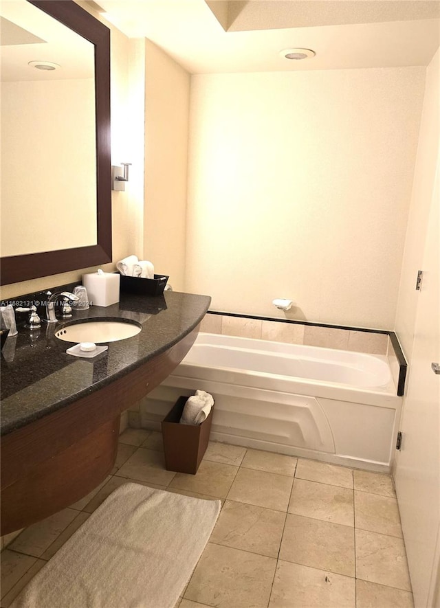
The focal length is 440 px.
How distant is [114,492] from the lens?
2.15 m

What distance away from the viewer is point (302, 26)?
2.13 metres

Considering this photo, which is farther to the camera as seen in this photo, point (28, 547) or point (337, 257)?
point (337, 257)

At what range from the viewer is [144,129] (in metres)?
2.46

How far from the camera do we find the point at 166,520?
199 cm

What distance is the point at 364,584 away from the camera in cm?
171

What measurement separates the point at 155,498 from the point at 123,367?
3.52 feet

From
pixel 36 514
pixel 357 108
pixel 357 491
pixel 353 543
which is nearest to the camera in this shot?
pixel 36 514

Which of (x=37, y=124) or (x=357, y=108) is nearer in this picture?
(x=37, y=124)

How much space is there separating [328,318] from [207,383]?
1028mm

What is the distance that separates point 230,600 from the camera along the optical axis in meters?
1.62

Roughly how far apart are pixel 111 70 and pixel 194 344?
1.81 m

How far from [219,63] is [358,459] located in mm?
2516

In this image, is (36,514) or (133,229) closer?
(36,514)

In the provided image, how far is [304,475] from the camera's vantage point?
2396 millimetres

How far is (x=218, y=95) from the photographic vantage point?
303cm

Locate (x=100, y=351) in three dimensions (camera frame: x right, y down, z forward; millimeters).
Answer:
(-395, 157, 1467)

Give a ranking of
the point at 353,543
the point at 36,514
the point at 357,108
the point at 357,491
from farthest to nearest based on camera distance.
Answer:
the point at 357,108 > the point at 357,491 > the point at 353,543 > the point at 36,514

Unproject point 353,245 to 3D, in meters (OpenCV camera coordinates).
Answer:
(0.89, -0.39, 2.97)

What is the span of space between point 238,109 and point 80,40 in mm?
1336

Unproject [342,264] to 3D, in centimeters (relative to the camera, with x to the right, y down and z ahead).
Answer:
(83, -27, 301)

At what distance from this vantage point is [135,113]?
2424mm

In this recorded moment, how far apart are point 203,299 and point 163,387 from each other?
698mm
